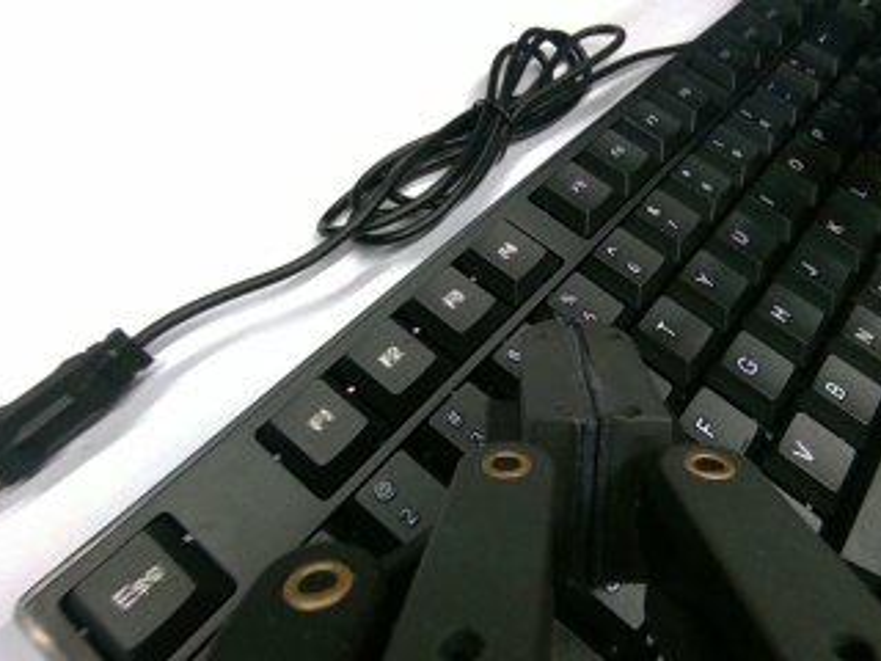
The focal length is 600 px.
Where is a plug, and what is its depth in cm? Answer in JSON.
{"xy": [28, 428], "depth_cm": 11.7}
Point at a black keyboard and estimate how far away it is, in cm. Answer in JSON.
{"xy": [799, 213], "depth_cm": 16.2}
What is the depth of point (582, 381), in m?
0.09
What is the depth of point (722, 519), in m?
0.06
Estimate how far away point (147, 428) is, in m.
0.13
